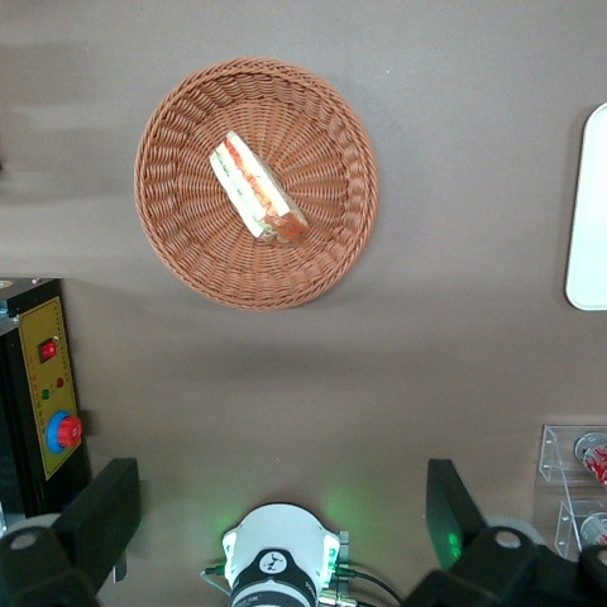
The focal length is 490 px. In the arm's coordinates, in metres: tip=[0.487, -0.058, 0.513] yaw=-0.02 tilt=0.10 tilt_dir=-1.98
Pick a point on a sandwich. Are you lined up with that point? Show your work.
Sandwich: pixel (258, 190)
Going straight down, the gripper lands at: (325, 253)
Error right in the image ≈ -0.071 m
Error up in the image ≈ 0.082 m
Image right, in the arm's axes = (cos(yaw), sin(yaw)) = (cos(-0.02), sin(-0.02)) = (1.000, -0.020)
Image up, in the arm's axes = (-sin(yaw), cos(yaw)) = (0.020, 1.000)
Move = error right * image right + error up * image up = -0.071 * (1.000, -0.020) + 0.082 * (0.020, 1.000) = (-0.069, 0.083) m
Goal = tip + move = (0.487, -0.058) + (-0.069, 0.083) = (0.418, 0.025) m
Distance to move = sqrt((-0.069)^2 + 0.083^2) = 0.108 m
Lined up (within 0.02 m)? 0.108 >= 0.02, so no
